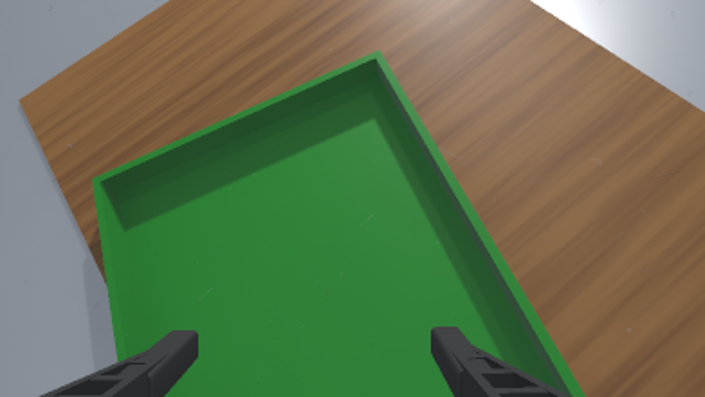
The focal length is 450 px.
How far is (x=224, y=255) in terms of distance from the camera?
0.726 ft

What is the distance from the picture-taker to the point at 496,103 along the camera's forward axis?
23.1 cm

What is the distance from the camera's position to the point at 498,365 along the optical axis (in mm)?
121

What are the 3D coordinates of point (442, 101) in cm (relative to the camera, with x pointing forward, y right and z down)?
(23.7, 4.8, -5.1)

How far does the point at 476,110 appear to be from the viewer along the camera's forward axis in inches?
9.11

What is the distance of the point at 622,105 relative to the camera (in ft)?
0.71

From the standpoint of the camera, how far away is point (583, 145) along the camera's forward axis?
8.39 inches

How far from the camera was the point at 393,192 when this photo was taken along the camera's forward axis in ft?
0.72

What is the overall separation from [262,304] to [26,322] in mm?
127

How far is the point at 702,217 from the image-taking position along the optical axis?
190 millimetres

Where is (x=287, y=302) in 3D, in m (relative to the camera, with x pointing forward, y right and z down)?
(0.206, -0.029, 0.047)

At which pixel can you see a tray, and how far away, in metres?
(312, 309), 0.202 metres
